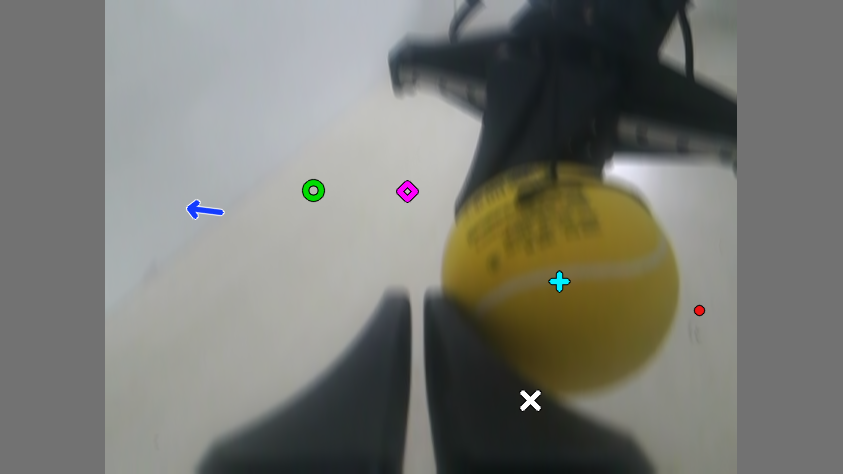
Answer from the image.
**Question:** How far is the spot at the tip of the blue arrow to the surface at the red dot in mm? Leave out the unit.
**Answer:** 472

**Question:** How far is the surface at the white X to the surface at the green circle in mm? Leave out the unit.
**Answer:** 535

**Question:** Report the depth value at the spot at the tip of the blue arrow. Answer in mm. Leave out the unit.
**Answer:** 501

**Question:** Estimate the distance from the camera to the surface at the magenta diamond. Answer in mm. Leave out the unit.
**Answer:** 554

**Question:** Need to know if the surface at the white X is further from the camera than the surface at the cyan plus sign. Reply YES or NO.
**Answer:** NO.

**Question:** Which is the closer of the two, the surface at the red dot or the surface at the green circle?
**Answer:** surface at the red dot

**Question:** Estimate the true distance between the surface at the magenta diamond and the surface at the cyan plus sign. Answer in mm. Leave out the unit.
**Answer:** 449

